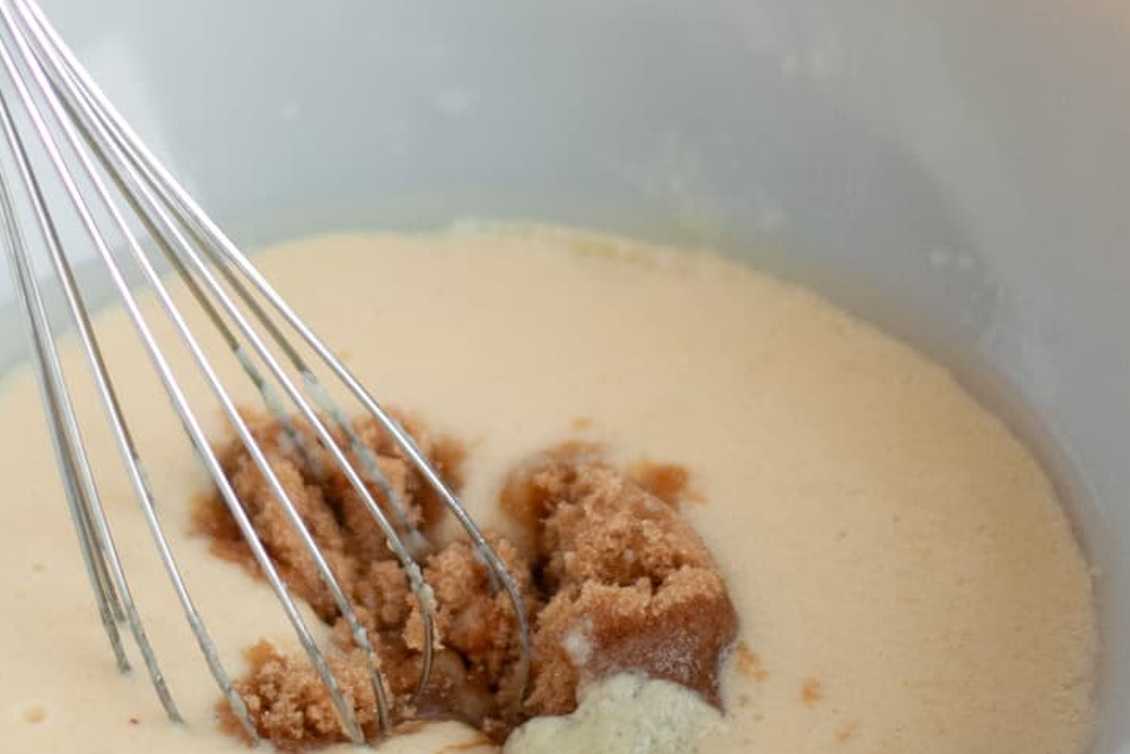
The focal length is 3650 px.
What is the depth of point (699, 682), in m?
0.527
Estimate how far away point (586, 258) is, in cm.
62.1
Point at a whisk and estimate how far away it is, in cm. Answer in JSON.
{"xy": [27, 60], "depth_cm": 51.4}
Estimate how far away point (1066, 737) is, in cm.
51.4
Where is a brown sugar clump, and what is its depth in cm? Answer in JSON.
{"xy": [548, 551], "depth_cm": 55.8}
